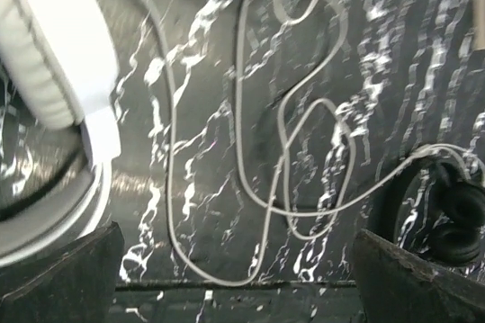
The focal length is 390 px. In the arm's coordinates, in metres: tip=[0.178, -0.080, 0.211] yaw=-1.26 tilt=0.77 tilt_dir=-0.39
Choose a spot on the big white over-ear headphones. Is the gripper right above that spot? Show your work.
Big white over-ear headphones: pixel (39, 12)
Spot straight below the gripper: (106, 137)
Error right in the image ≈ -0.047 m
Error up in the image ≈ 0.083 m
Image right, in the arm's axes = (cos(yaw), sin(yaw)) = (cos(-1.26), sin(-1.26)) = (0.306, -0.952)
Image up, in the arm's axes = (-sin(yaw), cos(yaw)) = (0.952, 0.306)
Move = error right * image right + error up * image up = -0.047 * (0.306, -0.952) + 0.083 * (0.952, 0.306) = (0.065, 0.070) m
New position = tip + move = (0.178, -0.080) + (0.065, 0.070) = (0.243, -0.010) m
Length of the move = sqrt(0.065^2 + 0.070^2) = 0.096 m
Lined up (within 0.02 m)? 0.096 >= 0.02, so no
